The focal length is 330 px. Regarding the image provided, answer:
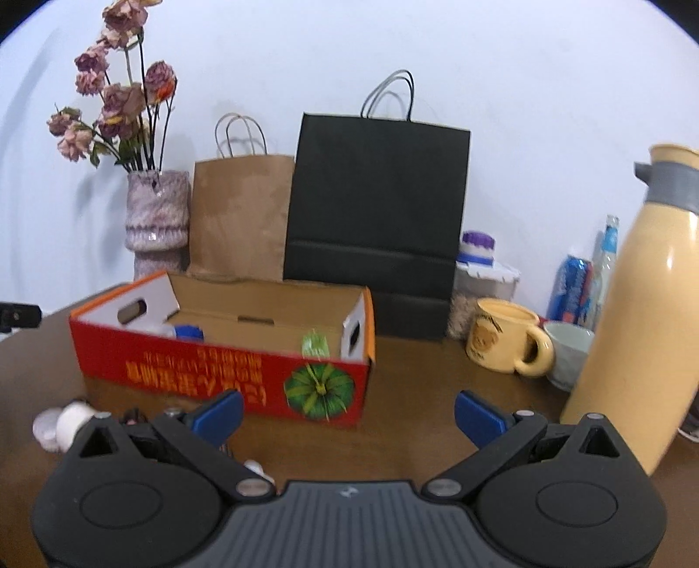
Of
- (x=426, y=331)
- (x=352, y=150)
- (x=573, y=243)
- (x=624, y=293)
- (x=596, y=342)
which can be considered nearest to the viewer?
(x=624, y=293)

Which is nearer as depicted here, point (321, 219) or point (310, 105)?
point (321, 219)

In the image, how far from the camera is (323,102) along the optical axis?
1.652 feet

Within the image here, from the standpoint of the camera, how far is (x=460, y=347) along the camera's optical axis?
0.481 metres

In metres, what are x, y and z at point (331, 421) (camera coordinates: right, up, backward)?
(-0.017, -0.095, -0.280)

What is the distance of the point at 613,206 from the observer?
493 millimetres

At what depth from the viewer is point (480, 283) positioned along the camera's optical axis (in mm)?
473

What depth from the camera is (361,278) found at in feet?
1.593

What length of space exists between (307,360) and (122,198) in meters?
0.693

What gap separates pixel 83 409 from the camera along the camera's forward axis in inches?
7.02

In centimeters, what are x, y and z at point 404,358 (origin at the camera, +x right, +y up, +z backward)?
(7.2, -5.8, -43.2)

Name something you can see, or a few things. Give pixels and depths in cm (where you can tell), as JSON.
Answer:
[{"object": "black paper bag", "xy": [375, 218], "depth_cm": 45.8}, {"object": "yellow mug", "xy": [506, 341], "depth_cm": 40.1}, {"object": "pale bowl", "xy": [568, 349], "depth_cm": 34.8}, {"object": "tall yellow flask", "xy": [642, 306]}]

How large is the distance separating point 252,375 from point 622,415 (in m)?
0.334

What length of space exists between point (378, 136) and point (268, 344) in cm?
33.7

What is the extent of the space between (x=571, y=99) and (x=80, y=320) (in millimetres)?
879

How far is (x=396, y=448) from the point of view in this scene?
0.264 metres

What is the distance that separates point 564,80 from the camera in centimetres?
42.0

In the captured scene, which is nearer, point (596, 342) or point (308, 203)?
point (596, 342)
